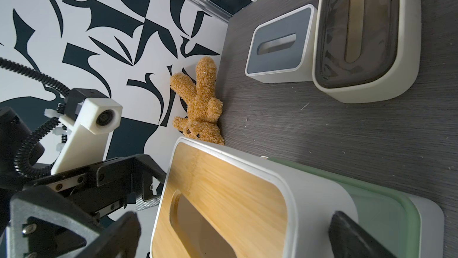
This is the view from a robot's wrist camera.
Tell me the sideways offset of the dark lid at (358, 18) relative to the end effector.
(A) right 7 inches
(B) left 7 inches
A
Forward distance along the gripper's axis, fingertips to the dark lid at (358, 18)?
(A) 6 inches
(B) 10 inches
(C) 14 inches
B
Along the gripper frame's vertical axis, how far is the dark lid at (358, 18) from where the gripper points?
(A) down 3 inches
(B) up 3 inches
B
